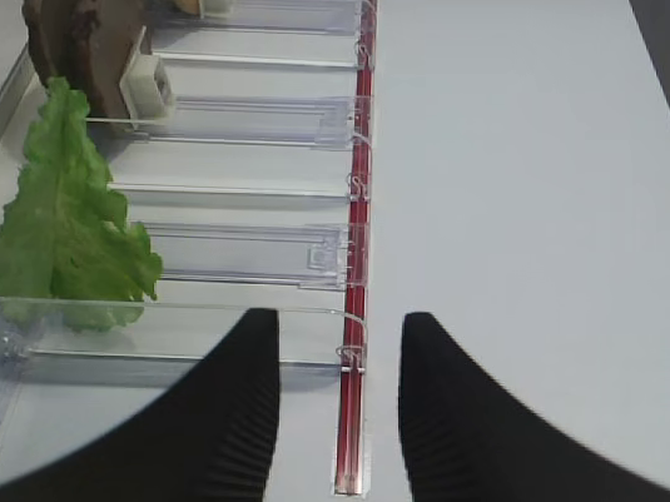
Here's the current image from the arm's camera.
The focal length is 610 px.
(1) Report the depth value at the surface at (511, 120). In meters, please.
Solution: Its depth is about 0.392 m.
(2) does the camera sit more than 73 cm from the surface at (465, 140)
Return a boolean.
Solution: False
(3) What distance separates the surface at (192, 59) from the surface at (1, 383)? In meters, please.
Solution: Close to 0.242 m.
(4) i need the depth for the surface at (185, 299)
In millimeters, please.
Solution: Roughly 323 mm from the viewpoint.
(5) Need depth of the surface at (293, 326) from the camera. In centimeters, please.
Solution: Maybe 31.4 cm.
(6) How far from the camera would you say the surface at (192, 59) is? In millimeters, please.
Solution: About 427 mm from the camera.
